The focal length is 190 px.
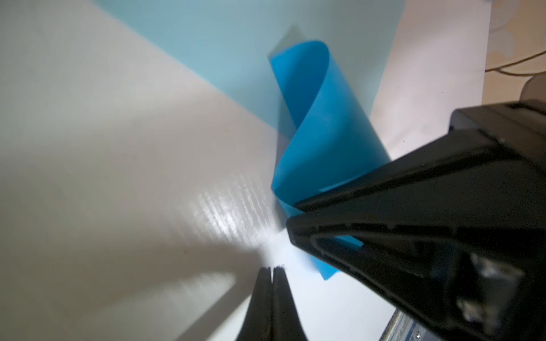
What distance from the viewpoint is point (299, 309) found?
0.407 feet

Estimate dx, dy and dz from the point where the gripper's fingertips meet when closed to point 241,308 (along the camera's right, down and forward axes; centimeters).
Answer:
(-1.6, 1.6, 0.2)

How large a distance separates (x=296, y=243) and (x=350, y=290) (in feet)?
0.33

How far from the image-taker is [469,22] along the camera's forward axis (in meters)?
0.26

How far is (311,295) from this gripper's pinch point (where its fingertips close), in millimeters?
53

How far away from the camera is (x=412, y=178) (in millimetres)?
76

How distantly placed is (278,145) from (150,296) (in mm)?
78

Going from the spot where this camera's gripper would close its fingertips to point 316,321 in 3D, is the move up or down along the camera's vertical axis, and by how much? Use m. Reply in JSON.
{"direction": "down", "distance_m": 0.052}

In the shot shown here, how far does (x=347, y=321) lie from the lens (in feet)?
0.54

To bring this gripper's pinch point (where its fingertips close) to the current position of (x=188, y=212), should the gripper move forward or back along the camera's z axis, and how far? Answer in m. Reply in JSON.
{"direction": "back", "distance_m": 0.020}

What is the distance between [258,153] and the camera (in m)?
0.09

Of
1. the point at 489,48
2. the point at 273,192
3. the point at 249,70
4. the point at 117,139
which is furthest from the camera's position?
the point at 489,48

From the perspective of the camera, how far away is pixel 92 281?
6.1 centimetres

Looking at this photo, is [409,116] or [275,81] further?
[409,116]

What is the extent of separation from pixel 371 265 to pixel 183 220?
0.09 m

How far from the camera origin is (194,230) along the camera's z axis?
78mm

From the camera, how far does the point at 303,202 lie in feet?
0.32

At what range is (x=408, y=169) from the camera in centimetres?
7.6

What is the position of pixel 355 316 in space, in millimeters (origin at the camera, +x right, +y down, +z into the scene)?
(76, 125, 172)

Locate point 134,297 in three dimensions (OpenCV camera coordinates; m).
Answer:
(-0.050, 0.043, 0.068)

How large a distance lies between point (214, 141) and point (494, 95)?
0.64 meters

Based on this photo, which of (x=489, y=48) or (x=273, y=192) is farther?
(x=489, y=48)

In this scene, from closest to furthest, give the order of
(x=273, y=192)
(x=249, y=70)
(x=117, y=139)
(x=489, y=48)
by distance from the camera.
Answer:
(x=117, y=139) → (x=249, y=70) → (x=273, y=192) → (x=489, y=48)

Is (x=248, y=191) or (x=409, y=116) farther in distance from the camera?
(x=409, y=116)

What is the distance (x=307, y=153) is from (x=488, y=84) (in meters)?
0.59

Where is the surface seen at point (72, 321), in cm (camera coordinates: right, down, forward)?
(-6.2, 4.4, 5.9)

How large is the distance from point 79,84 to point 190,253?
0.06 m
